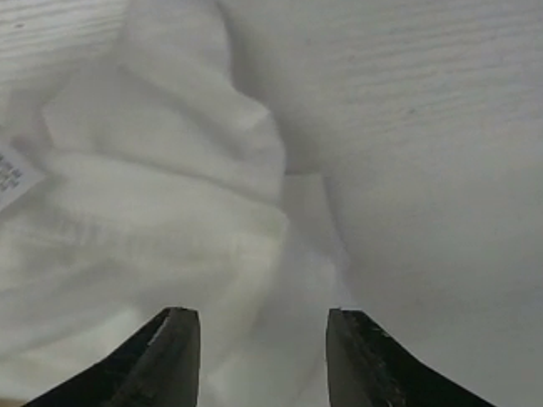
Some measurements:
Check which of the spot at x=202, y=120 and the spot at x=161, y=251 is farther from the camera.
The spot at x=202, y=120
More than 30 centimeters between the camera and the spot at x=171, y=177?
No
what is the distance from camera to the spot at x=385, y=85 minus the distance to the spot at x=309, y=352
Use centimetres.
~6.2 centimeters
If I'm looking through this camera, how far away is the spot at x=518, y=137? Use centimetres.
~24.8 centimeters
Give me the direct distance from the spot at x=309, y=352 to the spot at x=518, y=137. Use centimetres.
~12.4 centimeters
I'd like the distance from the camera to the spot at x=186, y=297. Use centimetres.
~17.5 centimeters
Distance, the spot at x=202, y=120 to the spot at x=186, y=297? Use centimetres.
~6.0 centimeters
